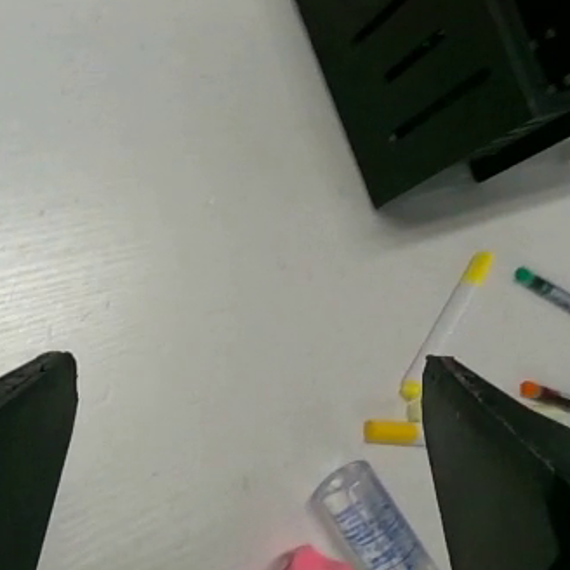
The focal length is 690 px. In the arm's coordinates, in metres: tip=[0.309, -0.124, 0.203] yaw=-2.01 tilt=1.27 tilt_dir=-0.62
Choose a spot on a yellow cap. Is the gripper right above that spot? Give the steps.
Yellow cap: at (478, 268)
Where the gripper would land: (54, 452)
Error right in the picture ≈ 0.262 m
Error up in the picture ≈ 0.134 m
Picture right, in the arm's axes = (cos(yaw), sin(yaw)) = (cos(-2.01), sin(-2.01)) = (-0.425, -0.905)
Picture up, in the arm's axes = (-sin(yaw), cos(yaw)) = (0.905, -0.425)
Move = error right · picture right + error up · picture up = 0.262 · (-0.425, -0.905) + 0.134 · (0.905, -0.425) = (0.010, -0.294) m
Target = tip + move = (0.309, -0.124) + (0.010, -0.294) = (0.319, -0.418) m
Distance to move = √(0.010² + (-0.294)²) = 0.294 m
Lined up (within 0.02 m)? 0.294 ≥ 0.02, so no
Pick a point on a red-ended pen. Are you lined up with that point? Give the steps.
Red-ended pen: at (536, 391)
Where the gripper would land: (54, 452)
Error right in the picture ≈ 0.306 m
Error up in the picture ≈ 0.056 m
Picture right, in the arm's axes = (cos(yaw), sin(yaw)) = (cos(-2.01), sin(-2.01)) = (-0.425, -0.905)
Picture up, in the arm's axes = (-sin(yaw), cos(yaw)) = (0.905, -0.425)
Move = error right · picture right + error up · picture up = 0.306 · (-0.425, -0.905) + 0.056 · (0.905, -0.425) = (-0.079, -0.301) m
Target = tip + move = (0.309, -0.124) + (-0.079, -0.301) = (0.230, -0.425) m
Distance to move = √((-0.079)² + (-0.301)²) = 0.311 m
Lined up (within 0.02 m)? 0.311 ≥ 0.02, so no
